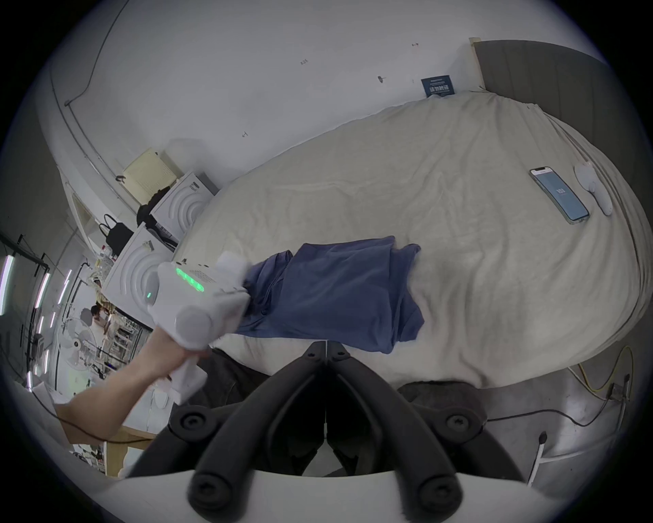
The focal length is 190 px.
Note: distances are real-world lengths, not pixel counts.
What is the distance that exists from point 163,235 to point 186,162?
76.8 centimetres

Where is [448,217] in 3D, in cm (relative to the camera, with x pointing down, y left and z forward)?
(-6.9, -19.1, 26.0)

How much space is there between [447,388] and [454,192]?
0.300 metres

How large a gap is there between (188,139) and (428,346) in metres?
1.984

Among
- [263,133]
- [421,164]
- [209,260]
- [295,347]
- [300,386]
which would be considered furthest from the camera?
[263,133]

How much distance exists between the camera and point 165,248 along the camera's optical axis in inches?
42.63

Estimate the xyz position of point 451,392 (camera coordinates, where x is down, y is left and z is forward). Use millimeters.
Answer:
(137, -131, 144)

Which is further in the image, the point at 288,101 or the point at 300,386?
the point at 288,101

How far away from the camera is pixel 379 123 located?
0.635 m

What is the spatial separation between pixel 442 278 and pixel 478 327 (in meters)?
0.077

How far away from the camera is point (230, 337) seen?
1.235ft

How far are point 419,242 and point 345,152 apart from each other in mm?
459

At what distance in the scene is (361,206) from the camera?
14.62 inches

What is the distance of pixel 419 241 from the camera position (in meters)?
0.265

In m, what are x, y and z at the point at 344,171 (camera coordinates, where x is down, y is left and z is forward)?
(-0.246, -0.049, 0.488)

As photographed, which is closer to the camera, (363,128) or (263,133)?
(363,128)

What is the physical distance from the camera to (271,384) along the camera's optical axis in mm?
65

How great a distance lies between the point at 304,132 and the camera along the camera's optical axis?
1.063 meters

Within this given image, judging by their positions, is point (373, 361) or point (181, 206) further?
point (181, 206)

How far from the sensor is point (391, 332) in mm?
188

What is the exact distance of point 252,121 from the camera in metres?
1.035

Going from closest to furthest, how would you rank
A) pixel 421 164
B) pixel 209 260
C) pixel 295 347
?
1. pixel 295 347
2. pixel 421 164
3. pixel 209 260

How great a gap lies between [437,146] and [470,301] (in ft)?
1.279
